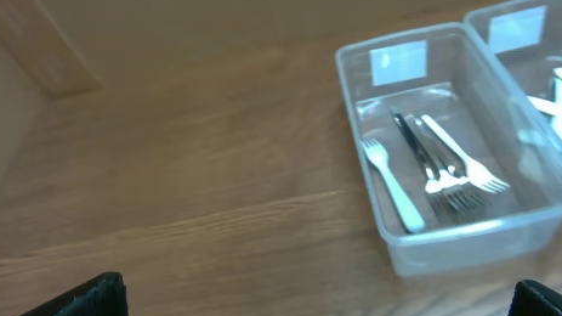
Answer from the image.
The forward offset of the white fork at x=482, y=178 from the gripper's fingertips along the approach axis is 34.6 cm.
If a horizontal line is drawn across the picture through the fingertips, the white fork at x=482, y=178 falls above it.
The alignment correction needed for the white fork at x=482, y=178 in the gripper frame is 19.5 cm right and 16.5 cm down.
